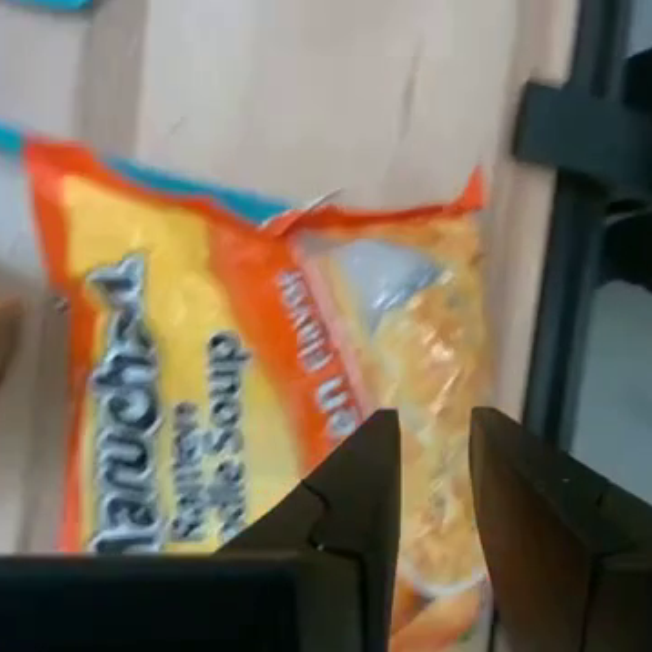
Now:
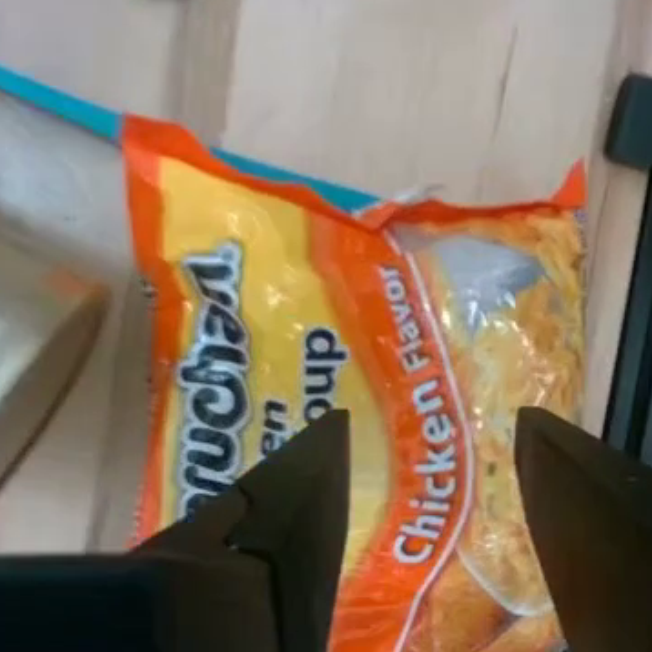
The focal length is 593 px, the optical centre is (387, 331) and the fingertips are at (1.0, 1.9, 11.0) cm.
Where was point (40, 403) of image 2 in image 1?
out of view
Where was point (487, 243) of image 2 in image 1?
[387, 246]
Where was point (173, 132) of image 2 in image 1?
[74, 151]
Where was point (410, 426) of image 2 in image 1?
[315, 423]
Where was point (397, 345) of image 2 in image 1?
[299, 346]
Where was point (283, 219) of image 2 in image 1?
[185, 231]
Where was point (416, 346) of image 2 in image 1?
[317, 347]
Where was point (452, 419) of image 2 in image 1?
[356, 414]
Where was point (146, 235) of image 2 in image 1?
[55, 252]
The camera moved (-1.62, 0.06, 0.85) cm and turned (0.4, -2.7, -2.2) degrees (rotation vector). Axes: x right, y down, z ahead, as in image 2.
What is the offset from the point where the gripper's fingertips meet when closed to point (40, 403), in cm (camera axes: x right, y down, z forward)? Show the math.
In image 1: out of view, so can't triangulate
Depth ≈ 13.1 cm
Right of the camera = (x − centre x) × depth / focal length = (40 − 387) × 13.1 / 593 = -7.7 cm
Down from the camera = (y − centre y) × depth / focal length = (403 − 331) × 13.1 / 593 = 1.6 cm
From the fingertips = (right, down, depth) − fingertips = (-7.7, 1.6, 13.1) − (1.0, 1.9, 11.0) = (-8.7, -0.3, 2.1) cm
Between the fingers? no
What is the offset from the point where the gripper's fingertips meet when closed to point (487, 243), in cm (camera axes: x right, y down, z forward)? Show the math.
In image 1: (387, 246)
Lens distortion: small
Corrected for the turn = (387, 246) rotated by (-0.4, 2.7, 2.2) degrees = (418, 251)
Parallax in x = 418 − 487 = -69 px
Pixels from centre = 418 − 387 = 31 px
Depth = (focal length × move right − pixels from centre × move ahead) / parallax = (593 × (-1.62) − 31 × 0.85) / (-69) = (-960.66 − 26.35) / (-69) = -987.01 / (-69) = 14.3 cm
Right of the camera = (x − centre x) × depth / focal length = (487 − 387) × 14.3 / 593 = 2.4 cm
Down from the camera = (y − centre y) × depth / focal length = (243 − 331) × 14.3 / 593 = -2.1 cm
From the fingertips = (right, down, depth) − fingertips = (2.4, -2.1, 14.3) − (1.0, 1.9, 11.0) = (1.4, -4.0, 3.3) cm
Between the fingers? no
